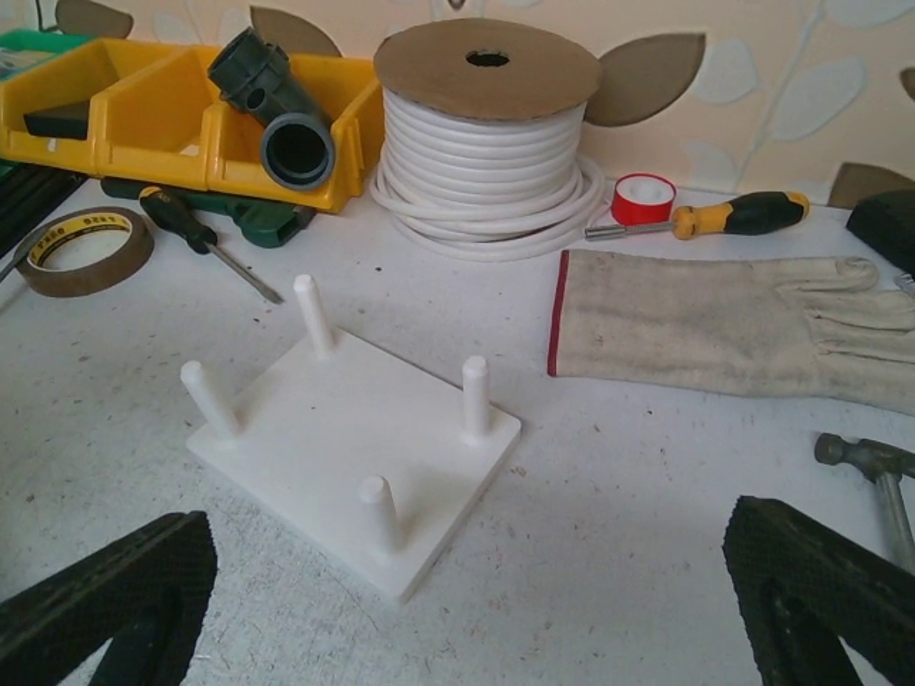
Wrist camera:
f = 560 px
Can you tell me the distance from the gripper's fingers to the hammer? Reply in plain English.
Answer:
Straight-line range from the fingertips to the hammer: 12.2in.
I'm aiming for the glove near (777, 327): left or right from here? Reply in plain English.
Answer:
With respect to the fingers, the glove is located on the right.
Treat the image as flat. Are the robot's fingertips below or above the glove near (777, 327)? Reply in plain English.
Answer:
The robot's fingertips appear below the glove near (777, 327) in the image.
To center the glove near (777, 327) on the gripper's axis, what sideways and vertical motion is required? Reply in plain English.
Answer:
The alignment correction needed for the glove near (777, 327) in the gripper's frame is 8.0in right and 3.2in down.
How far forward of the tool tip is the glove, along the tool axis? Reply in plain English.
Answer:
The remaining forward travel before the fingers are even with the glove is 10.0in.
